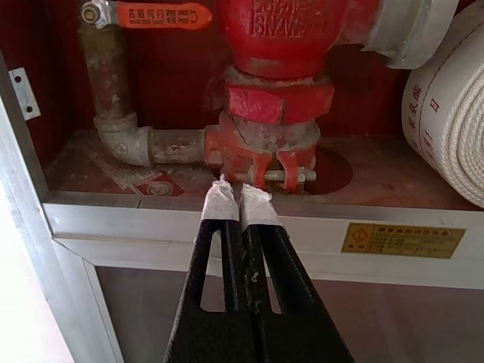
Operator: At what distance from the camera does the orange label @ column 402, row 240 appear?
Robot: 31.3 cm
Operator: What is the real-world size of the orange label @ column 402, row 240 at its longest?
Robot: 9.2 cm
